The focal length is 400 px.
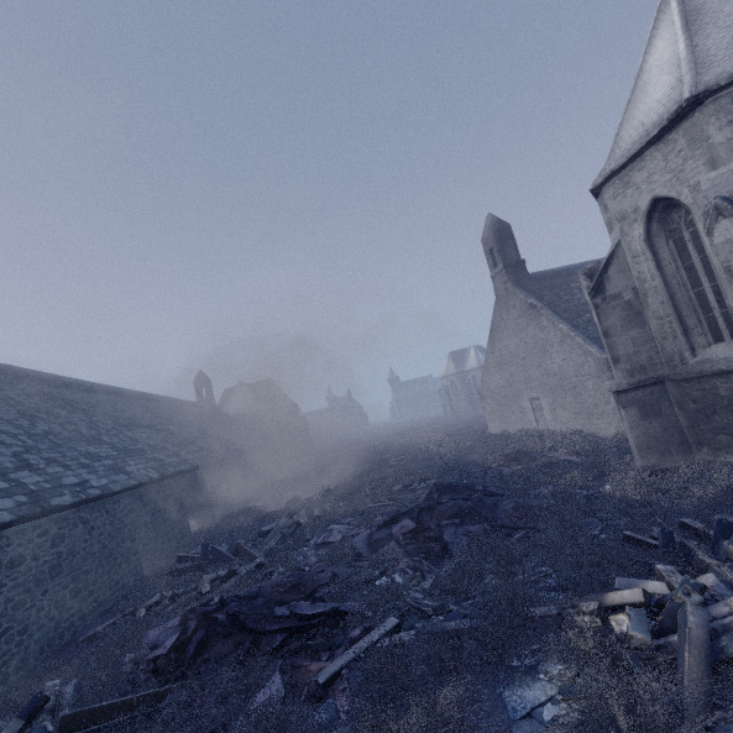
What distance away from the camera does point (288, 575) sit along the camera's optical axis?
317 inches

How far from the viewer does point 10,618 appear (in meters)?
7.25

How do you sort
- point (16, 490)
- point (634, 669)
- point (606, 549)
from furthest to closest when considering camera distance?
point (16, 490), point (606, 549), point (634, 669)

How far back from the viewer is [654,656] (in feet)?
12.7

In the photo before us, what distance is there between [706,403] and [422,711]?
9.03 m

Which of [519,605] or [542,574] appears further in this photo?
[542,574]

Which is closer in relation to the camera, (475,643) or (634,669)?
(634,669)

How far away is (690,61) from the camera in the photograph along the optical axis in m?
8.53

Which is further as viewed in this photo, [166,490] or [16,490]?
[166,490]

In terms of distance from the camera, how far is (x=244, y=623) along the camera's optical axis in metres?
5.78

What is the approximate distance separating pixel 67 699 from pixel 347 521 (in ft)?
27.2

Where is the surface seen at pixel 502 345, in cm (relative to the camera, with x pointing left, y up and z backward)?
(-837, 129, -2458)

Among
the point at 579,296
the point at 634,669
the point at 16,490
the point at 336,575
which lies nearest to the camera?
the point at 634,669

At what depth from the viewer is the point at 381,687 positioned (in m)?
4.45

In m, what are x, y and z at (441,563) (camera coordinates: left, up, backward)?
(-1.42, -3.72, -7.52)

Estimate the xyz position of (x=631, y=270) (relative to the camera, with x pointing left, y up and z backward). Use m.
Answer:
(-6.66, 2.43, -10.10)

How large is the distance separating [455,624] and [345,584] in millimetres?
2463

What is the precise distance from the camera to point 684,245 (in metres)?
9.22

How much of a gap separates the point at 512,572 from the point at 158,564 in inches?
424

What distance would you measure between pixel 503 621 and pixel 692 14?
524 inches

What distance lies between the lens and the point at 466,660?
177 inches

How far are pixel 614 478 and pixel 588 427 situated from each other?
916cm

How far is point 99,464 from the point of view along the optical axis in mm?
12352
